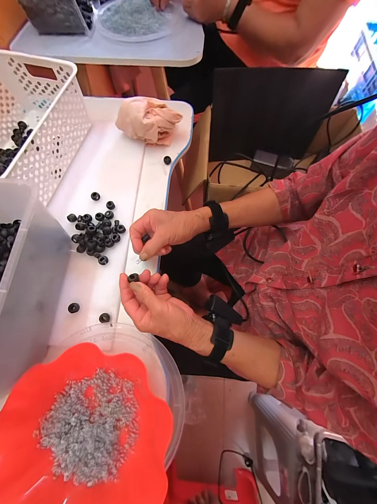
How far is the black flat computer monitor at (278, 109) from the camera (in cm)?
60.4
